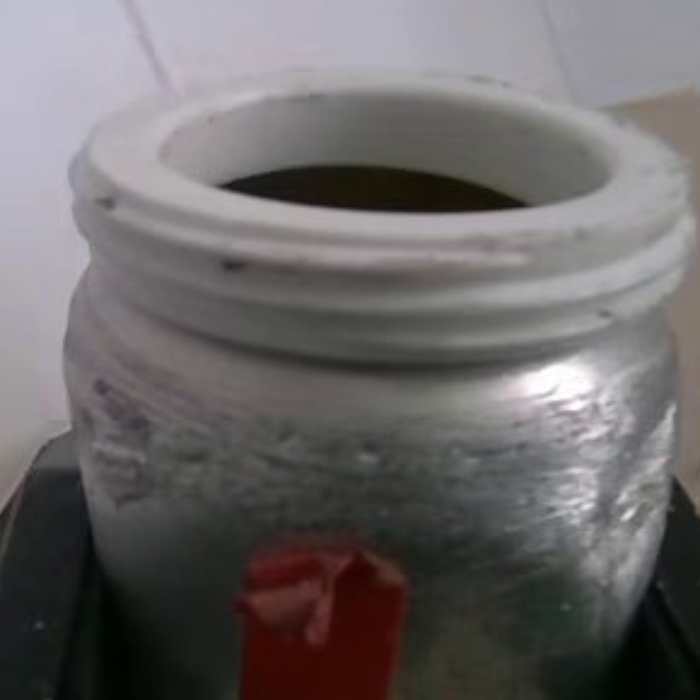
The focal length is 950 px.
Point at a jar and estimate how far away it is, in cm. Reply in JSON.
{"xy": [324, 346], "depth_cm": 5.3}
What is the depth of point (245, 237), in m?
0.05
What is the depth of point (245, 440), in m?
0.06
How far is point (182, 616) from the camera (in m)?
0.06
